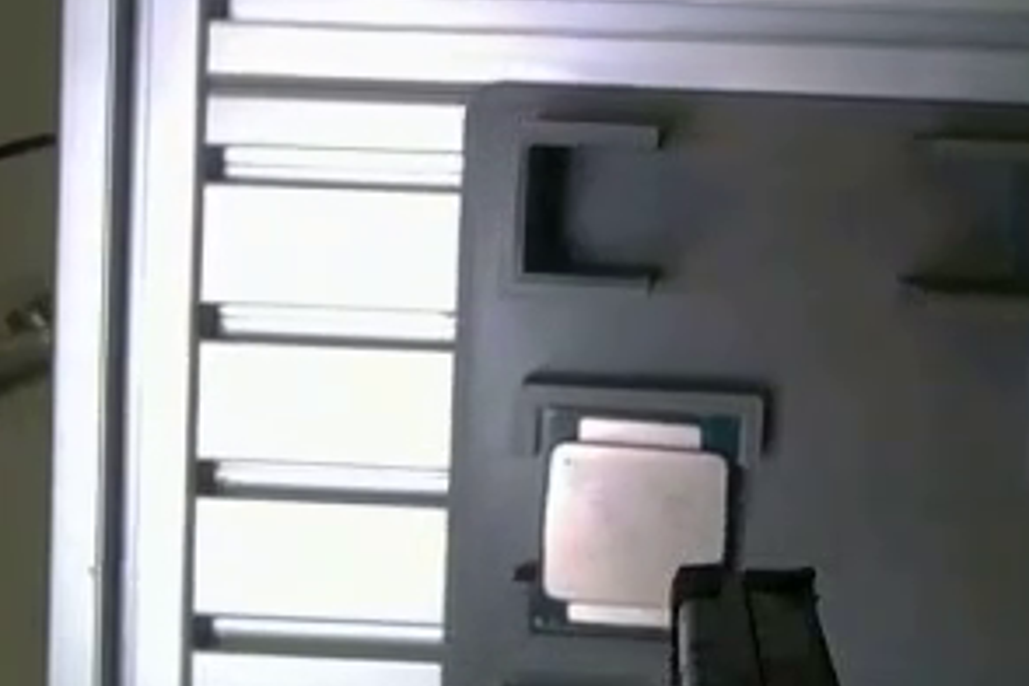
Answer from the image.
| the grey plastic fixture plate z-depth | 33.8 centimetres. |
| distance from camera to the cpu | 32.5 centimetres. |
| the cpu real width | 4.3 centimetres. |
